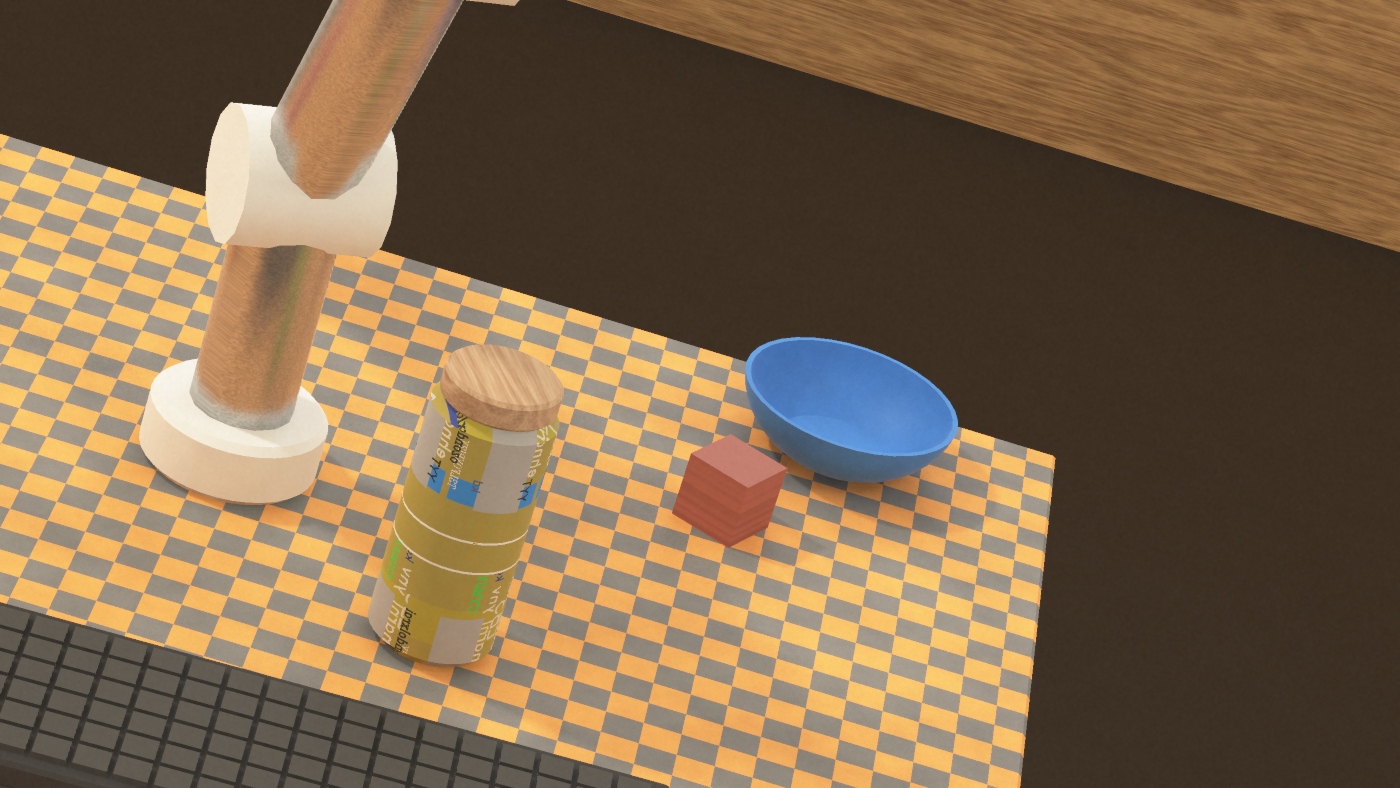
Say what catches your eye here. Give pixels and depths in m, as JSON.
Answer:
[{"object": "bowl", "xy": [847, 409], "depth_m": 2.691}]

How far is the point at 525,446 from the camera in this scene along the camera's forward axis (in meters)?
2.30

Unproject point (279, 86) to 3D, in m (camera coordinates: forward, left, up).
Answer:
(4.928, 0.430, 0.314)

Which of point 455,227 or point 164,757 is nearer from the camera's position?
point 164,757

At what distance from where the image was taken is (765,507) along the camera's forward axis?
255.3 cm

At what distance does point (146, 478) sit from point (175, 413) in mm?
37

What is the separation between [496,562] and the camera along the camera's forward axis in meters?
2.33

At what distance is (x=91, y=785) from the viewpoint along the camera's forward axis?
2.17 m

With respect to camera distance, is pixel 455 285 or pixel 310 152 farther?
pixel 455 285

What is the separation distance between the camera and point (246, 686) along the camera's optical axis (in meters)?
2.27

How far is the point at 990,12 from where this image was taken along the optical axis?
5263mm

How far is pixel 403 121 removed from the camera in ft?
16.20

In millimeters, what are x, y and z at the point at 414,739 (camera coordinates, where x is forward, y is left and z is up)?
(2270, 134, -163)

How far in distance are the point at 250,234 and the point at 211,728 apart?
0.27m

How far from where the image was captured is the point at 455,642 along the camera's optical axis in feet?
7.70

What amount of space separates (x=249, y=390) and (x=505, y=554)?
0.591 feet

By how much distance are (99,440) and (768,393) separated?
15.90 inches
